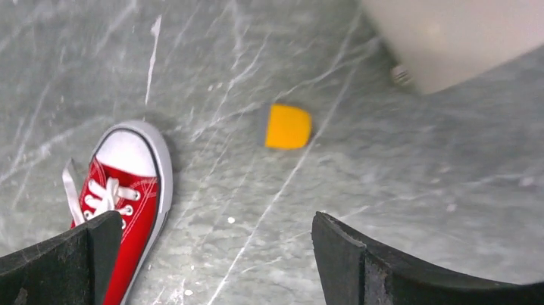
[INFO] left or right the shoe at (127, 187): left
[INFO] sideways move to the small yellow block at (286, 120) (centimeters; use signs: + is right): 6.2
